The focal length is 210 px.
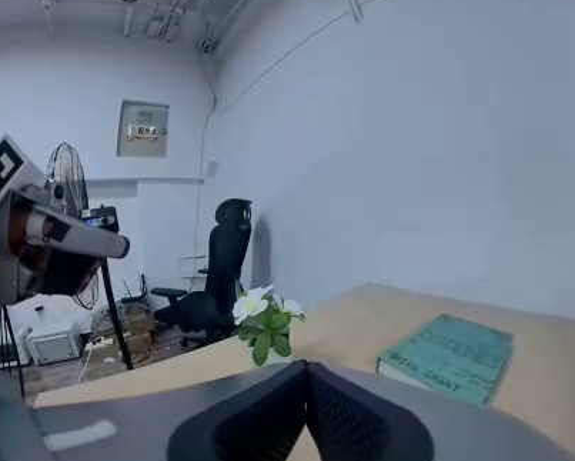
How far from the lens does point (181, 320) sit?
3.732ft

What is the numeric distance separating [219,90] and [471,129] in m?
2.206

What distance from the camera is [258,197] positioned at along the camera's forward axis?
1.475 m

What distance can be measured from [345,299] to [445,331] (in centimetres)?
35.4

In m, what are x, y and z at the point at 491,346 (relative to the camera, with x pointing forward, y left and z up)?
(0.243, -0.350, -0.188)

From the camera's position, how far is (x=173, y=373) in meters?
0.305

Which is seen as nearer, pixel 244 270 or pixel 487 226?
pixel 487 226

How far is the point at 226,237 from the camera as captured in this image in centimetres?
120.3

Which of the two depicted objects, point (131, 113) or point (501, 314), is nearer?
point (501, 314)

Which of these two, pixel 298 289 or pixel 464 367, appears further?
pixel 298 289

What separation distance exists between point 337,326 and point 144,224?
6.507 ft

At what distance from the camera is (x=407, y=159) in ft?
2.356

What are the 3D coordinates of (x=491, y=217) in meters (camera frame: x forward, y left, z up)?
(0.500, -0.613, 0.061)

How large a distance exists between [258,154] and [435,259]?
1.237 m

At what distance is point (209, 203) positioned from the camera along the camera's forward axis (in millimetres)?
2108

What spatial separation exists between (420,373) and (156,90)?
262.0 centimetres

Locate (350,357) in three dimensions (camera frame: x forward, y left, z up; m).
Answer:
(0.337, -0.112, -0.228)

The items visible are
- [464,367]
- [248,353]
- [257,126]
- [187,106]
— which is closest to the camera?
[464,367]

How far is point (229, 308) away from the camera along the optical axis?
122.0 cm

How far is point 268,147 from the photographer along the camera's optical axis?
1373mm

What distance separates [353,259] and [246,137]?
1.223 meters

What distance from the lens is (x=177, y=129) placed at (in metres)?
1.920

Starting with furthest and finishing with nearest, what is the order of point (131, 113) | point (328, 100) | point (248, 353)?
point (131, 113), point (328, 100), point (248, 353)
